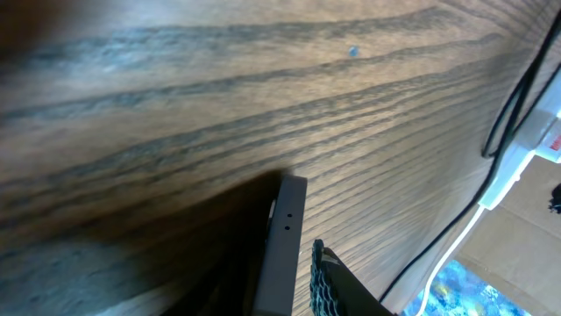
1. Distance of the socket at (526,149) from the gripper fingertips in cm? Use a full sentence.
The Euclidean distance from the gripper fingertips to the socket at (526,149) is 42.0 cm.
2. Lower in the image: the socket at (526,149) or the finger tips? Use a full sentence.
In the image, the finger tips appear lower than the socket at (526,149).
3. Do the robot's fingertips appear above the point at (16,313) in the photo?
Yes.
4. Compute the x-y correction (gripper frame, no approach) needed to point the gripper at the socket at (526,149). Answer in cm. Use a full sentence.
The gripper should go 31.8 cm to the right and 7.8 cm down.
